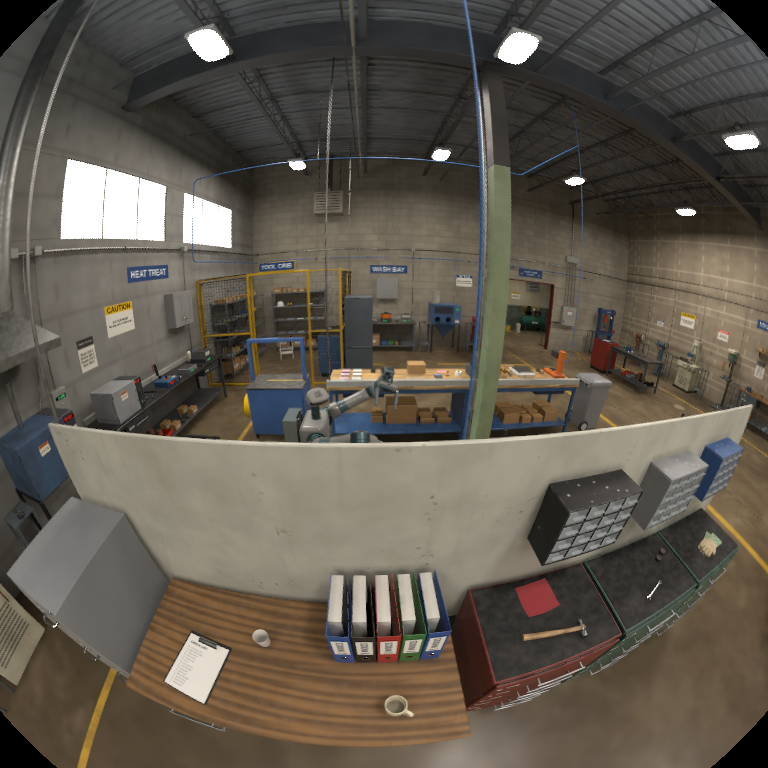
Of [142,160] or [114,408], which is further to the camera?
[142,160]

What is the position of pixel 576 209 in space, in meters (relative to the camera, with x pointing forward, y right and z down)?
(7.759, 6.607, -5.989)

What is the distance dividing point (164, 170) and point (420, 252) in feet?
22.74

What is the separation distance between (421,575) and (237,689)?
3.027ft

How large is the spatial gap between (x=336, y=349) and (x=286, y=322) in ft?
11.03

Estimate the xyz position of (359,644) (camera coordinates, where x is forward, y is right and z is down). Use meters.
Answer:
(0.770, -0.084, 0.892)

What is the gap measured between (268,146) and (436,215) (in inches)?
201.07

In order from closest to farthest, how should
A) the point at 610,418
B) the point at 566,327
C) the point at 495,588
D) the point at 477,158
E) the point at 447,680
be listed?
the point at 447,680 → the point at 495,588 → the point at 610,418 → the point at 477,158 → the point at 566,327

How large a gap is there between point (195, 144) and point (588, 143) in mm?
8442

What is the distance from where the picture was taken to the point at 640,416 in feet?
15.21

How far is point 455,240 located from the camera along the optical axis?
8182mm

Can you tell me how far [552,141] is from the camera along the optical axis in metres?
4.69

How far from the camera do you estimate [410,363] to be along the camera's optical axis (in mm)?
4178

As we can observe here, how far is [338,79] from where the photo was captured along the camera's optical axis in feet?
10.64

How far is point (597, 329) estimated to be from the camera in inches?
351.63

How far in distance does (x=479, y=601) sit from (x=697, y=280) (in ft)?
35.86

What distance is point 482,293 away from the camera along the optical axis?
10.616ft

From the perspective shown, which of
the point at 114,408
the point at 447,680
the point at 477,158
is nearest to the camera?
the point at 447,680

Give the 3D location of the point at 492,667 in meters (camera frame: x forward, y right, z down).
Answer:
(0.757, 0.420, 1.098)

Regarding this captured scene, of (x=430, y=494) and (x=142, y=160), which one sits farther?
(x=142, y=160)

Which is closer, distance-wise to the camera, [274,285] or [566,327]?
[274,285]

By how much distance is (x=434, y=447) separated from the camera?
858 millimetres

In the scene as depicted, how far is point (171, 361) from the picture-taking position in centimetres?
444.7
